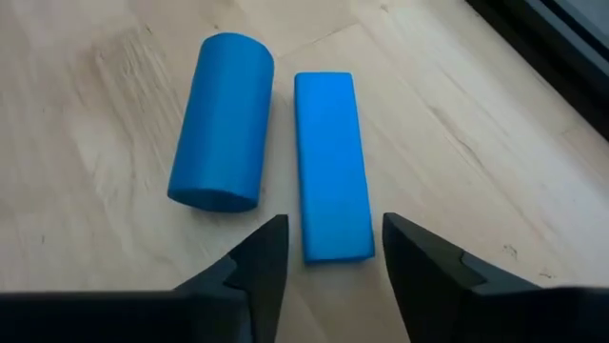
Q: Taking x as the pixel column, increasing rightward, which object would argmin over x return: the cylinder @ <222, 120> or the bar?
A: the cylinder
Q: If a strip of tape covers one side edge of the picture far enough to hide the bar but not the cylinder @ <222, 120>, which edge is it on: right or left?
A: right
